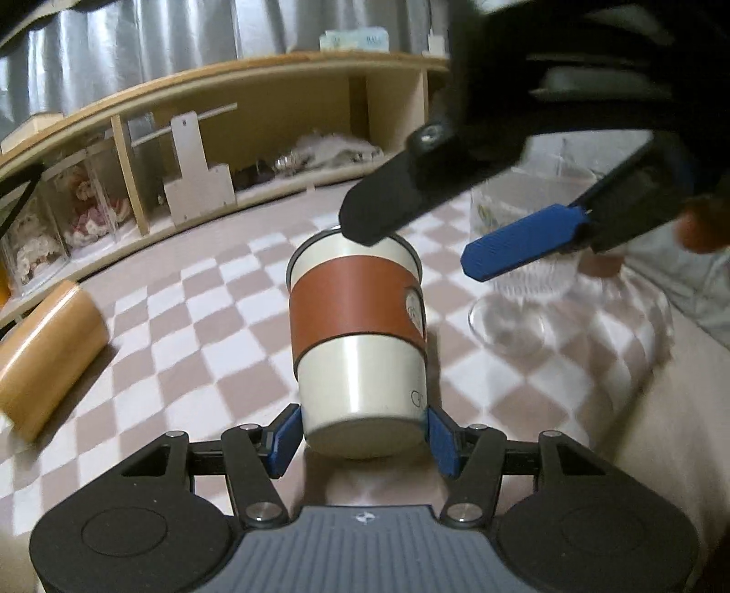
Q: Guess how far the surface at 249,413 is from the lens. (in mm)
A: 196 mm
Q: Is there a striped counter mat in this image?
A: No
Q: How far is the cup at 358,338 to the surface at 444,278 in mm?
A: 180 mm
